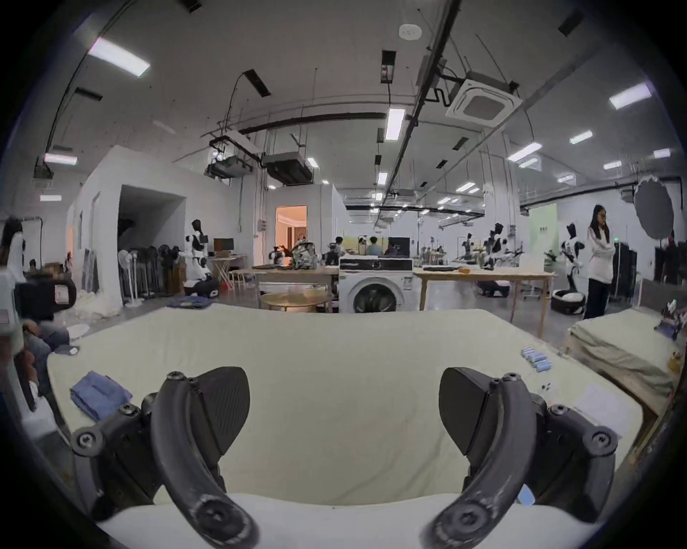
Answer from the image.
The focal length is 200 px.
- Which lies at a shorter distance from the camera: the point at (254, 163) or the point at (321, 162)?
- the point at (254, 163)
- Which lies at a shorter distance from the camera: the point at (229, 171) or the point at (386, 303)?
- the point at (386, 303)
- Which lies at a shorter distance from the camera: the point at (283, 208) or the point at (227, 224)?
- the point at (227, 224)
